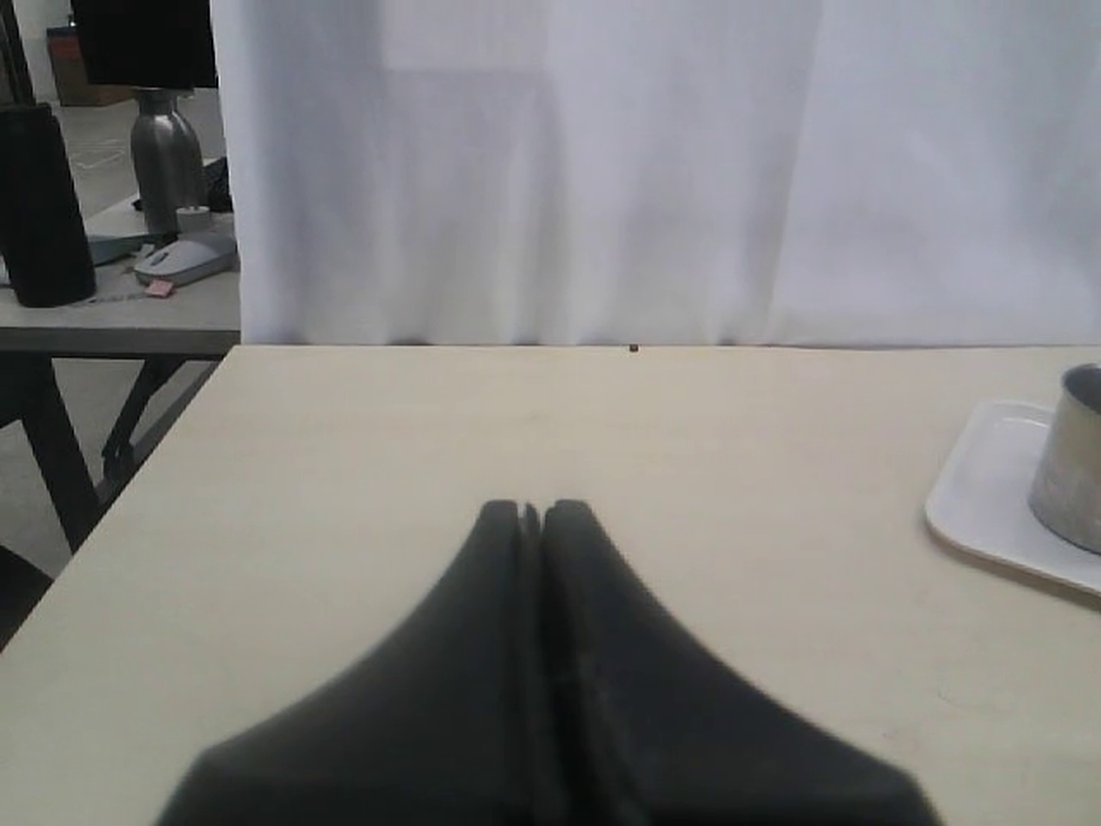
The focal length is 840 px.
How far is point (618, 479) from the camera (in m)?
0.510
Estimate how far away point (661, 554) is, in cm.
44.5
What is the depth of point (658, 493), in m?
0.497
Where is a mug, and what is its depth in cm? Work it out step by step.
Location: (1064, 499)
Edges: (1064, 376), (1064, 537)
Size in the image = 537 - 376 = 161 px
Physical size ≈ 8.7 cm
Depth = focal length × physical size / size in the image = 840 × 8.7 / 161 = 45.4 cm
